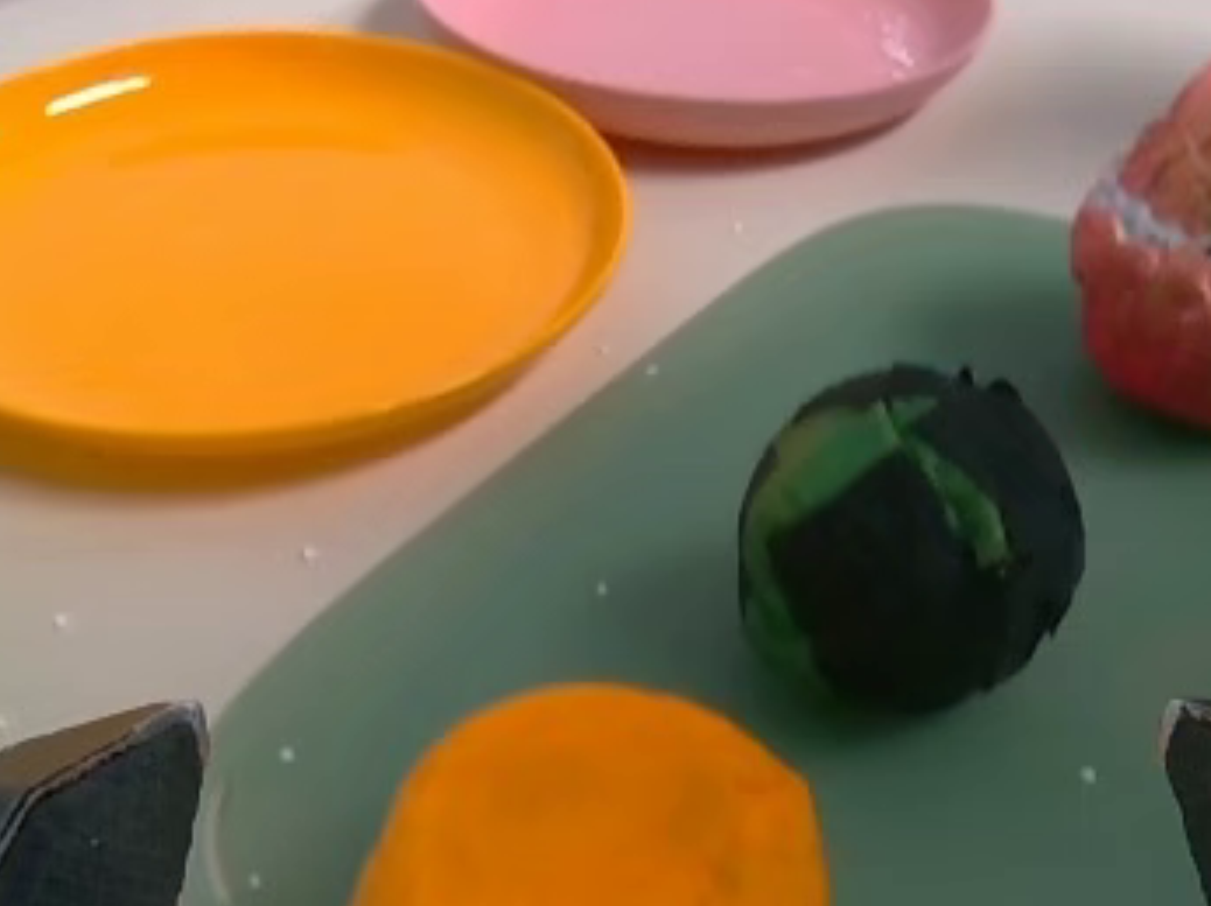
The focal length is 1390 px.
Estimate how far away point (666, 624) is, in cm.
27.1
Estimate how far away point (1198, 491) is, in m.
0.301
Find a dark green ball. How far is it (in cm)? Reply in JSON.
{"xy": [911, 536], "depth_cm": 22.0}
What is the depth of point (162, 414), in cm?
30.9
